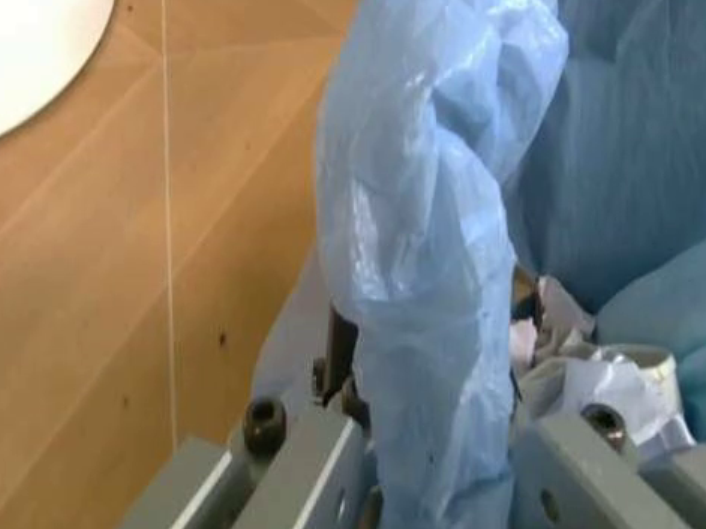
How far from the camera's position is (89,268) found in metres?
0.423

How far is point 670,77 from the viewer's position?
175 millimetres

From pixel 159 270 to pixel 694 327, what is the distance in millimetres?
389

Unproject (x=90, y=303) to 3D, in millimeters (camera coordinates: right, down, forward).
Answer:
(-222, 25, 413)

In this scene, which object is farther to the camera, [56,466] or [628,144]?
[56,466]

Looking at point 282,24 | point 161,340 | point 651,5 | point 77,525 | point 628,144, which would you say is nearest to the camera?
point 651,5

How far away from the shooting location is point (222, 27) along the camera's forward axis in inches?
21.09

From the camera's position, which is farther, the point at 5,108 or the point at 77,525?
the point at 5,108

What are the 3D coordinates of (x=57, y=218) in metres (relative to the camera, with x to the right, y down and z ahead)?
(-0.266, -0.031, 0.438)

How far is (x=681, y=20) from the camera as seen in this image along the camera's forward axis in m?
0.166

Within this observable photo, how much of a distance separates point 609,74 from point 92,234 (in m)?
0.417

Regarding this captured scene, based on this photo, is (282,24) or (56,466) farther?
(282,24)

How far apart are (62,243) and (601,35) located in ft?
1.421

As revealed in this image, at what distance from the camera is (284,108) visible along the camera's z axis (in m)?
0.502

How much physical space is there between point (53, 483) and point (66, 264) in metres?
0.139

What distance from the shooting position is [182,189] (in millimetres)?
459

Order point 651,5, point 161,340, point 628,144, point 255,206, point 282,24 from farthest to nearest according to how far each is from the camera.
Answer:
point 282,24
point 255,206
point 161,340
point 628,144
point 651,5

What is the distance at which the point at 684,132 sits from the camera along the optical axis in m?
0.179

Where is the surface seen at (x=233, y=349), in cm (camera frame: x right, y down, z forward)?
(-10.1, 5.4, 40.8)

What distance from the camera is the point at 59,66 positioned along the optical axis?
469 millimetres

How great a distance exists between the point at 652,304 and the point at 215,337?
1.068 ft

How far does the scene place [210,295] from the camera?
1.389 ft

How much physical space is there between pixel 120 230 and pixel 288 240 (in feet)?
0.493
